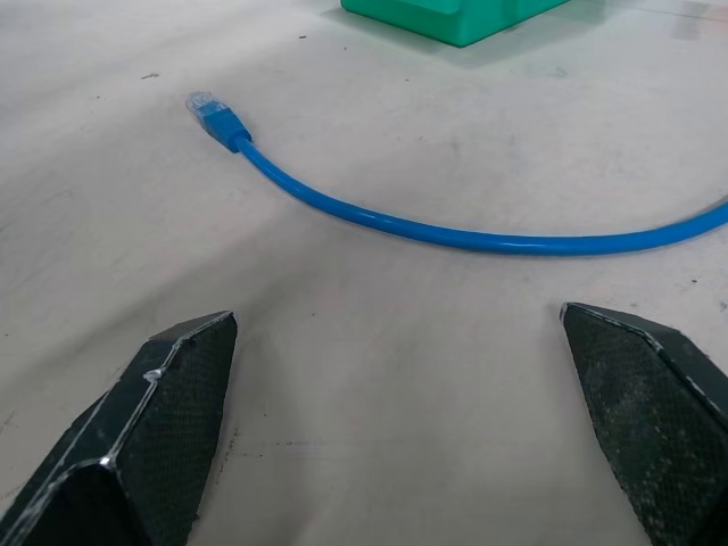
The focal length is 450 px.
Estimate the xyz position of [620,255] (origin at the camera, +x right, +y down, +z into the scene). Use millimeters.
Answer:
(68, -5, 117)

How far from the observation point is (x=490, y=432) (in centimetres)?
9.0

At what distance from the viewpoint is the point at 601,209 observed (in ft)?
0.42

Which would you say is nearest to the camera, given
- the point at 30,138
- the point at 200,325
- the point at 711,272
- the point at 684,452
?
the point at 684,452

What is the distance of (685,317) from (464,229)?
5.6cm

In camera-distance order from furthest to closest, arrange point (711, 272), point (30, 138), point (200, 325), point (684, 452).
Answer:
point (30, 138) → point (711, 272) → point (200, 325) → point (684, 452)

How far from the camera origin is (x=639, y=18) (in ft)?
0.74

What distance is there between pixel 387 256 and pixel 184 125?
0.11 metres

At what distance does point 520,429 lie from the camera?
0.295 ft

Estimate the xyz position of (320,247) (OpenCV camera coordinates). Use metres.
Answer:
(-0.011, -0.007, 0.128)

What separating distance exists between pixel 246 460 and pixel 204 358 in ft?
0.08

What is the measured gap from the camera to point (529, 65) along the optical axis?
0.644 feet

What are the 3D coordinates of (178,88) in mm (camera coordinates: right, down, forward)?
(-83, -85, 205)

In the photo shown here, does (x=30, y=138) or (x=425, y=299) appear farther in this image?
(x=30, y=138)

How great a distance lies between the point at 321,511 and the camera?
3.24 inches

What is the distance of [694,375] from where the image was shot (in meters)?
0.06

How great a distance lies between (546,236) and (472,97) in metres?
0.08

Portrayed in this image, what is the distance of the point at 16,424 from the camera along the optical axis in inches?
3.83

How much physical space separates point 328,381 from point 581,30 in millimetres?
220

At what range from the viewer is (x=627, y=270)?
114 millimetres

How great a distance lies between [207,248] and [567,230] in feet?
0.34

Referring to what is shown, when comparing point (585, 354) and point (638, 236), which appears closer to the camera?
point (585, 354)
